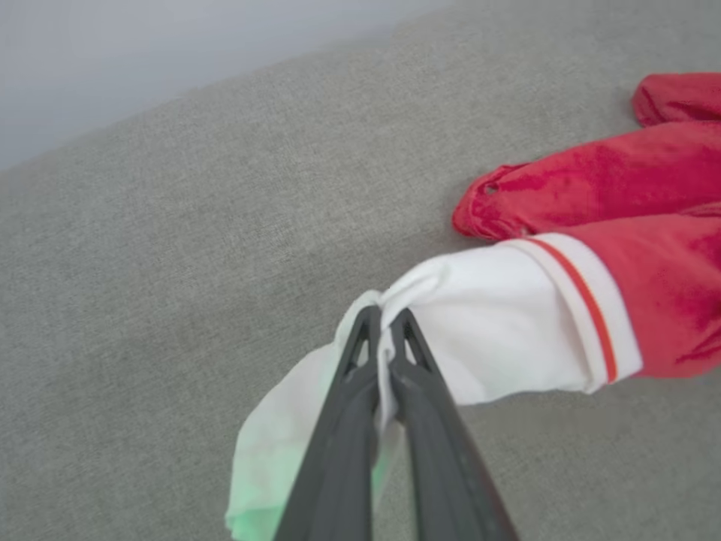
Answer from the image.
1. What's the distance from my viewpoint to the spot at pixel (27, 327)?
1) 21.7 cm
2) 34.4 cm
1
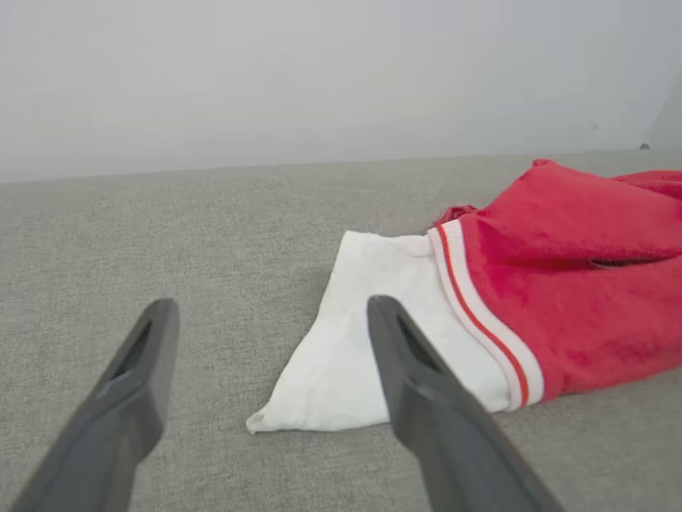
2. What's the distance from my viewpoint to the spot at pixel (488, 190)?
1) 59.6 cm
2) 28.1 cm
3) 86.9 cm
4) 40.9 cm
4
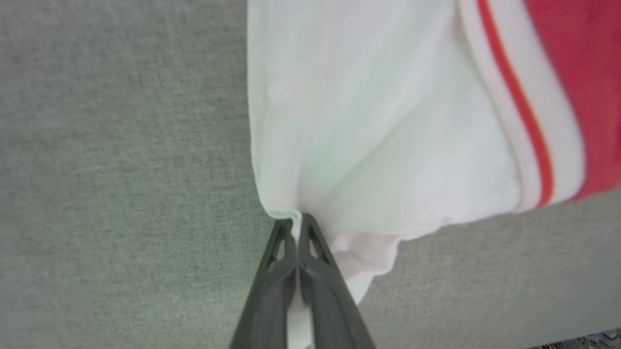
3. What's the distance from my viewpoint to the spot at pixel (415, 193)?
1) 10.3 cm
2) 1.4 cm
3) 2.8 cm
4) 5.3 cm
1
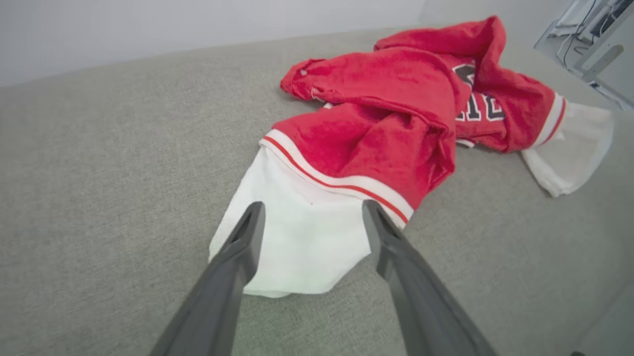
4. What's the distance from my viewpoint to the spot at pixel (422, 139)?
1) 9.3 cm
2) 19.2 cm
2
